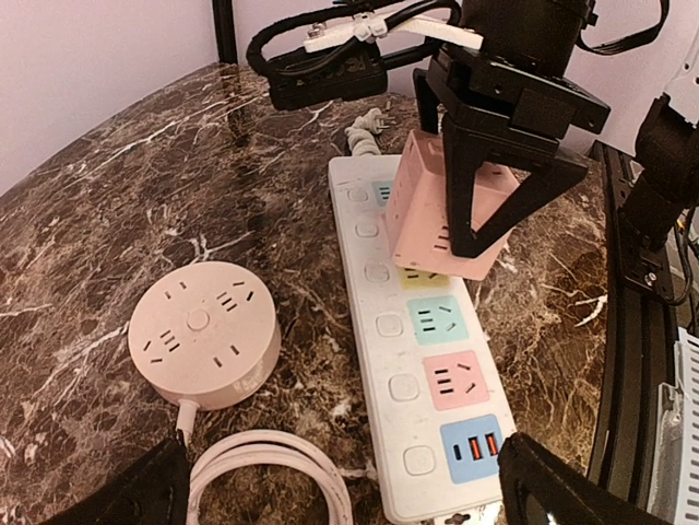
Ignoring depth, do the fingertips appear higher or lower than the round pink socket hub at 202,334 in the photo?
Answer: lower
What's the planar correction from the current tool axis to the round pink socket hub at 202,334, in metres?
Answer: 0.088 m to the left and 0.041 m down
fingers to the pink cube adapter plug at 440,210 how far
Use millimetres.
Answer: 126 mm
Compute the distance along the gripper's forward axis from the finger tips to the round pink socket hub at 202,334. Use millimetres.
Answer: 118 mm
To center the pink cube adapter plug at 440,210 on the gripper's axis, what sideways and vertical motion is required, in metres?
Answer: 0.046 m to the right and 0.039 m up
